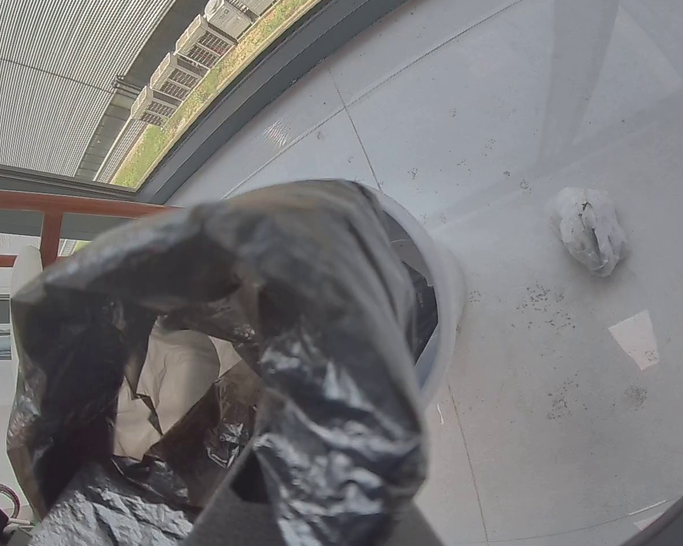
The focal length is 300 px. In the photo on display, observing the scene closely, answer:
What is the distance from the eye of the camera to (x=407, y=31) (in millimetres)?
426

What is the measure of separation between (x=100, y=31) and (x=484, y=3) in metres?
0.71

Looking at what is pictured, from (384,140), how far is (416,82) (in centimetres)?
11.4

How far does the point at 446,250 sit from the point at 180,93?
0.70 meters

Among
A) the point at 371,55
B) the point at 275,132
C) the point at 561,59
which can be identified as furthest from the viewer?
the point at 275,132

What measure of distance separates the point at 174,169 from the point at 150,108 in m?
0.19

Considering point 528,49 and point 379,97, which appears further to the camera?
point 379,97

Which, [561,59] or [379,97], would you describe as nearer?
[561,59]

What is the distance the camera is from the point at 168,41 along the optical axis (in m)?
0.44

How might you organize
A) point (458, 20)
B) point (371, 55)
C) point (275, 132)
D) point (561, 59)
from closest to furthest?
point (561, 59), point (458, 20), point (371, 55), point (275, 132)

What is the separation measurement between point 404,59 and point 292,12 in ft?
0.88

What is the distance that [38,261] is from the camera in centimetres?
28.9

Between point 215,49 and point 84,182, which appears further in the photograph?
point 84,182

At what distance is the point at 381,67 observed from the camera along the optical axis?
0.46 meters

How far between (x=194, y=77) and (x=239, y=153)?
0.710ft

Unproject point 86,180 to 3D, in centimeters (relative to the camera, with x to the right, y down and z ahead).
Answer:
(-79.4, -27.1, 70.4)

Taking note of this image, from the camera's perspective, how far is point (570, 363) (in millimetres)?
336

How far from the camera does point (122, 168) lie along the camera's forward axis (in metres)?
0.74

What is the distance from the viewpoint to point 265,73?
53.9 centimetres

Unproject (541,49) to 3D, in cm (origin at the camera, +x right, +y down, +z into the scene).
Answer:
(30.8, -31.7, 32.1)

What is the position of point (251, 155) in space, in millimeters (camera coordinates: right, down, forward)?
(-206, -267, 627)

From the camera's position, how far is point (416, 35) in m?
0.42

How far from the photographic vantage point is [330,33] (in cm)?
46.4
